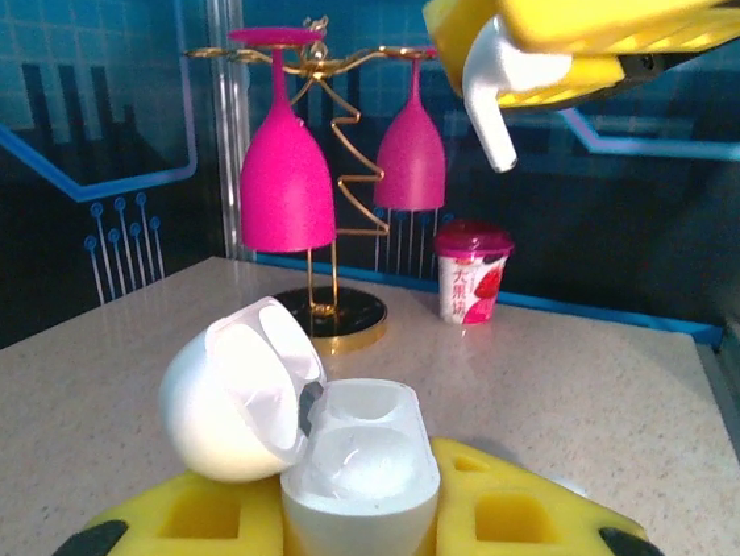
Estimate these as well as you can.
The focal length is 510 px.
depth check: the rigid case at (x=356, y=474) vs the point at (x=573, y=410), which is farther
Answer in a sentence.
Of the rigid case at (x=356, y=474) and the point at (x=573, y=410), the more remote from the camera is the point at (x=573, y=410).

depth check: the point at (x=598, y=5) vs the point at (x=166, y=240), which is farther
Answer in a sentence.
Of the point at (x=598, y=5) and the point at (x=166, y=240), the more remote from the camera is the point at (x=166, y=240).

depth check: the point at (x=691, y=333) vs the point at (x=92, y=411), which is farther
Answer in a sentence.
Of the point at (x=691, y=333) and the point at (x=92, y=411), the more remote from the camera is the point at (x=691, y=333).

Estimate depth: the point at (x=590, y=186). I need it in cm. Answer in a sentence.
The z-distance from the camera to the point at (x=590, y=186) is 66.4 centimeters.

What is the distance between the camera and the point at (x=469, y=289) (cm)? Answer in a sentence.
The camera sees the point at (x=469, y=289) at a depth of 60.3 centimeters.

